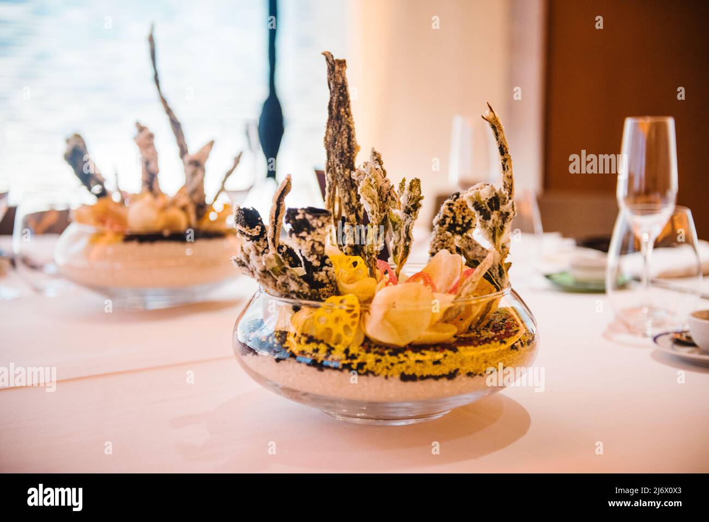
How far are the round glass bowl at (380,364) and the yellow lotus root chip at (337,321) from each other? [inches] 1.8 inches.
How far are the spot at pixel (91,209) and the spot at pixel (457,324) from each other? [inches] 24.4 inches.
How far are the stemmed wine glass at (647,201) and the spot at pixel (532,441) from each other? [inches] 18.4 inches.
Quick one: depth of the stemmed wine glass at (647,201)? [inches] 47.0 inches.
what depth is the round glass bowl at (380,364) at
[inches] 30.8 inches.
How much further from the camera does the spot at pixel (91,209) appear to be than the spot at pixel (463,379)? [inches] 18.6 inches.
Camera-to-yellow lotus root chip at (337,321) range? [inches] 30.9 inches.
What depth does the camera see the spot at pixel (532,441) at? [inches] 32.6 inches.
